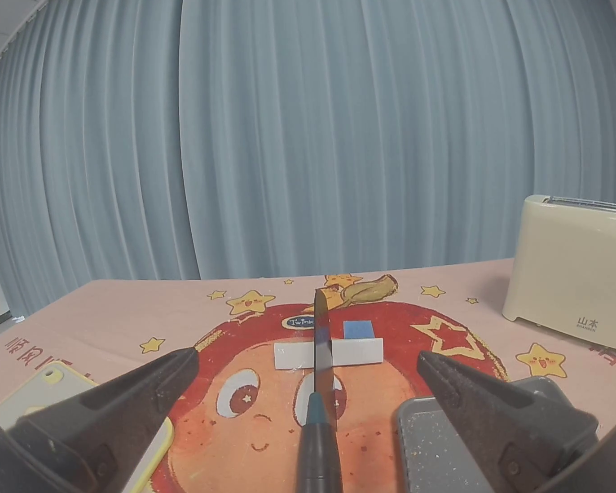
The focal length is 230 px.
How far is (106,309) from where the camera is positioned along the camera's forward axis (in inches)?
14.41

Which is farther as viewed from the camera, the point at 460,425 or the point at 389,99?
the point at 389,99

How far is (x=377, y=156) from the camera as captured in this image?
0.856 metres

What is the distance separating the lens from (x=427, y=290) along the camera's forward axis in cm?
36.4

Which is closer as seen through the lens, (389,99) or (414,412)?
(414,412)

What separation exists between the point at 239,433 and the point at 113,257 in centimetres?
141.6

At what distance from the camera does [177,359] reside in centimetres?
8.0

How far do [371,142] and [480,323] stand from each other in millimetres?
778

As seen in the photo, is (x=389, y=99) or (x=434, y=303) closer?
(x=434, y=303)

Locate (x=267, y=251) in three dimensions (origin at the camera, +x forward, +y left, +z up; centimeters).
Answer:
(103.6, 18.2, -2.3)

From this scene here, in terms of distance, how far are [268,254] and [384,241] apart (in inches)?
20.01

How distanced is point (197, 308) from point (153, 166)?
34.31 inches

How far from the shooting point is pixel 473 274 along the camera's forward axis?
39.1 cm

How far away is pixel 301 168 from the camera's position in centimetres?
89.6

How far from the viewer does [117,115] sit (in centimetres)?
85.1

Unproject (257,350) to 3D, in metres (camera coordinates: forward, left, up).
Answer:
(0.269, 0.061, -0.127)

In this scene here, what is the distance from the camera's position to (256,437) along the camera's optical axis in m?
0.158

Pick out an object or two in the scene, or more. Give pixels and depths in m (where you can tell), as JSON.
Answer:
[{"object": "small grey tray", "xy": [446, 450]}, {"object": "knife", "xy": [319, 424], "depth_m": 0.114}]
